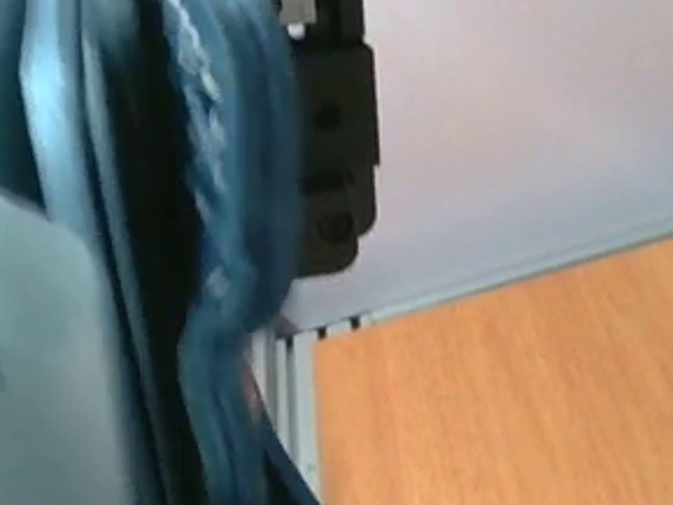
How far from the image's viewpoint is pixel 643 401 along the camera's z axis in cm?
60.7

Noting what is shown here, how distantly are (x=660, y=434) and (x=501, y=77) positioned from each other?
27.8 cm

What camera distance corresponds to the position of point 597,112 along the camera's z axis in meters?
0.717

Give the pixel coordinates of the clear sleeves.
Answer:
(8,319)

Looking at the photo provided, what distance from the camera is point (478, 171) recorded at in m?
0.742

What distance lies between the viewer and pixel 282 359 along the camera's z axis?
75.3 cm

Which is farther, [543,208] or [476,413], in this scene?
[543,208]

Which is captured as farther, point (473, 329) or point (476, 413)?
point (473, 329)

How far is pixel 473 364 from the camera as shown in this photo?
26.74 inches

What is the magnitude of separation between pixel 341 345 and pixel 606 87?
0.919 ft

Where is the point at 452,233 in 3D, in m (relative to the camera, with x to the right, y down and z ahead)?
(0.095, -0.015, 0.775)

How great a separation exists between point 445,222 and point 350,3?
22.92 inches

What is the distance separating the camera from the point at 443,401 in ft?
2.166

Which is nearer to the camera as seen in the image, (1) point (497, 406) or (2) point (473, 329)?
(1) point (497, 406)

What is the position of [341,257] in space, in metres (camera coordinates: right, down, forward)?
(0.001, 0.001, 0.203)

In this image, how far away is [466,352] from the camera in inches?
27.17

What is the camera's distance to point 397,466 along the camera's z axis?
629 mm
